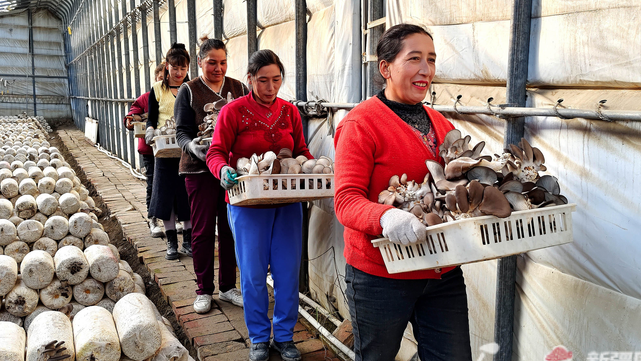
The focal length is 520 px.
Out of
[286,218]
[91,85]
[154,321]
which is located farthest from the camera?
[91,85]

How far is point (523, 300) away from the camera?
7.37 feet

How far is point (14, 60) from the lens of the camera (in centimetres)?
2947

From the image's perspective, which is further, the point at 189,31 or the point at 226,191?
the point at 189,31

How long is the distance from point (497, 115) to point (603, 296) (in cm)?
79

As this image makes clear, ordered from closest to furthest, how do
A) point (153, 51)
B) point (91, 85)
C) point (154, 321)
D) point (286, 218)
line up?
1. point (154, 321)
2. point (286, 218)
3. point (153, 51)
4. point (91, 85)

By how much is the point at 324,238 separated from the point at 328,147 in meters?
0.69

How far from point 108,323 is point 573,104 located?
2.32m

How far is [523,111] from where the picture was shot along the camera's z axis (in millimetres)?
2028

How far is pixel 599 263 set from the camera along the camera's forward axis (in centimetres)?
186

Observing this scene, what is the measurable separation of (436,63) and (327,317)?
77.6 inches

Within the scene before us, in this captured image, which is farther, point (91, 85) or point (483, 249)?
point (91, 85)

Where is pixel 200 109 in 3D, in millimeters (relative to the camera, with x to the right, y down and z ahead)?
(-876, -516, 3808)

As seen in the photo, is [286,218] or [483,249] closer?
[483,249]

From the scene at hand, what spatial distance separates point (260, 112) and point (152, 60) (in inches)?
314

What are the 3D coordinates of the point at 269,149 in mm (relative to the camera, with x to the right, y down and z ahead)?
(-305, -184, 3122)

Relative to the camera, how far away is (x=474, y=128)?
246cm

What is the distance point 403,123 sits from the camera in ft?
6.06

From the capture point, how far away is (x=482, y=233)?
1519 mm

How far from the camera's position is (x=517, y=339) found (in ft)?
7.52

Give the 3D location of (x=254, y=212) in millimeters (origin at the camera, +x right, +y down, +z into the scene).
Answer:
(-380, 182, 3032)

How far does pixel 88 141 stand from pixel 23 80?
1220 cm

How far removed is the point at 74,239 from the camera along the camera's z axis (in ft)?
14.6
